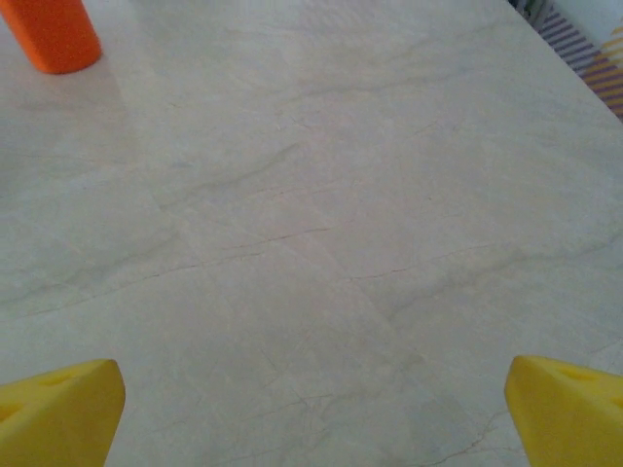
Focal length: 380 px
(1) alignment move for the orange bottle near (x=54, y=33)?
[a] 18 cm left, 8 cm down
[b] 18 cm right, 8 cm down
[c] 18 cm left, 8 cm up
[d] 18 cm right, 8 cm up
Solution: [c] 18 cm left, 8 cm up
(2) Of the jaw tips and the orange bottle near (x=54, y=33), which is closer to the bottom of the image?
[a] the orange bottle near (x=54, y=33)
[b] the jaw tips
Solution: [b] the jaw tips
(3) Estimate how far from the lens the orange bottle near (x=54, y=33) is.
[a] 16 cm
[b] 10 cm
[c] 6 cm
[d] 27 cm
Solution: [d] 27 cm
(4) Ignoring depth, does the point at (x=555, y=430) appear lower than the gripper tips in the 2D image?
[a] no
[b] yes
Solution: [b] yes
